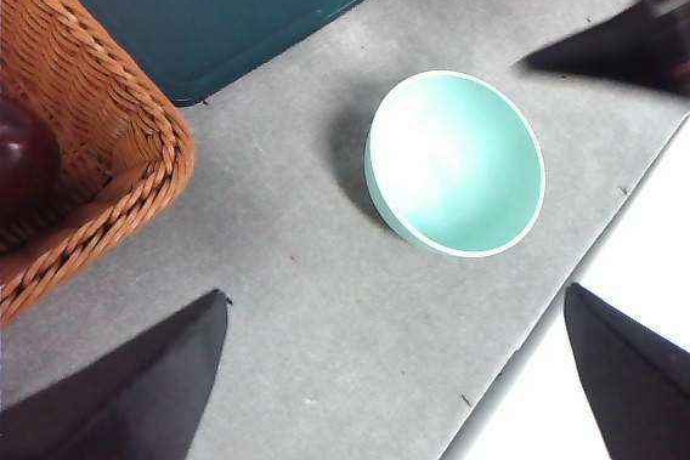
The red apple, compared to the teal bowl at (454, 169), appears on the left side in the image.
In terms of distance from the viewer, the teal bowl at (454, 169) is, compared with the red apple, farther.
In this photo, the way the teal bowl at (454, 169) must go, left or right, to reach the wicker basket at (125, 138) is left.
